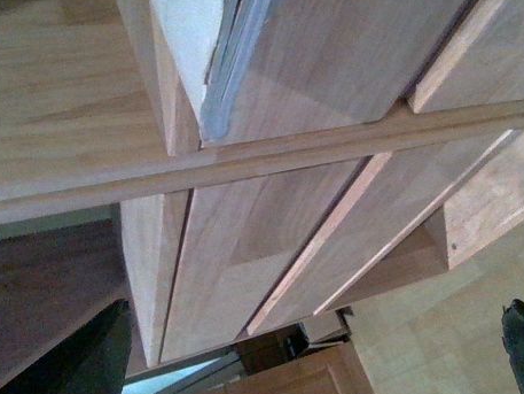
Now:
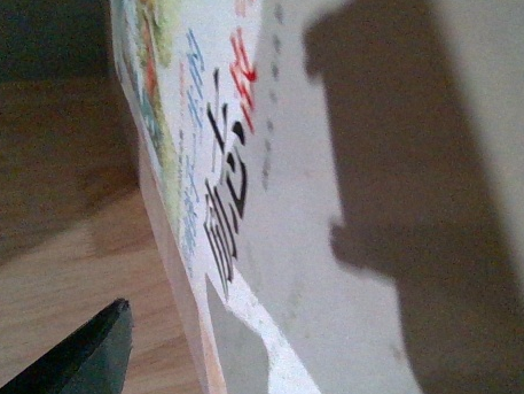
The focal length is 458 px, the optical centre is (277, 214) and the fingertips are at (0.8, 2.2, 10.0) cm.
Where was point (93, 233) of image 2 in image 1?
[62, 6]
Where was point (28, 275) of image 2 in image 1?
[3, 30]
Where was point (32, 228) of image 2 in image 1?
out of view
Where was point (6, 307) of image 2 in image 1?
out of view
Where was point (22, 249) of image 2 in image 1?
out of view
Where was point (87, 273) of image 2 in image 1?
[58, 36]
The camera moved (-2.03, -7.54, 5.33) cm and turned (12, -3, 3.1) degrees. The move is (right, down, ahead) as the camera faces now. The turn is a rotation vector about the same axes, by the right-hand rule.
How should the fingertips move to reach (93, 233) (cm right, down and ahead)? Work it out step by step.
Match in image 1: (62, 6)
Lens distortion: small
With the camera's turn undone = (62, 6) rotated by (-12, 3, -3.1) degrees = (96, 126)
Shift in y = 126 - 233 = -107 px
Pixels from centre = 126 - 214 = -88 px
Depth = (focal length · move down - pixels from centre · move ahead) / shift = (458 · (-7.54) - (-88) · 5.33) / (-107) = (-3453.32 - (-469.04)) / (-107) = -2984.28 / (-107) = 27.9 cm
Right of the camera = (x - centre x) · depth / focal length = (93 - 277) · 27.9 / 458 = -11.2 cm
Down from the camera = (y - centre y) · depth / focal length = (233 - 214) · 27.9 / 458 = 1.2 cm
Offset = (right, down, depth) - fingertips = (-11.2, 1.2, 27.9) - (0.8, 2.2, 10.0) = (-12.0, -1.0, 17.9) cm
Would closing now pinch that exact spot? no
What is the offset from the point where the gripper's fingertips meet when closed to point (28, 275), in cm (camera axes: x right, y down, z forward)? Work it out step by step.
Match in image 1: (3, 30)
Lens distortion: small
With the camera's turn undone = (3, 30) rotated by (-12, 3, -3.1) degrees = (42, 151)
Shift in y = 151 - 275 = -124 px
Pixels from centre = 151 - 214 = -63 px
Depth = (focal length · move down - pixels from centre · move ahead) / shift = (458 · (-7.54) - (-63) · 5.33) / (-124) = (-3453.32 - (-335.79)) / (-124) = -3117.53 / (-124) = 25.1 cm
Right of the camera ≈ -13.8 cm
Down from the camera ≈ 3.4 cm
Offset = (right, down, depth) - fingertips = (-13.8, 3.4, 25.1) - (0.8, 2.2, 10.0) = (-14.6, 1.2, 15.1) cm
Would closing now pinch that exact spot? no
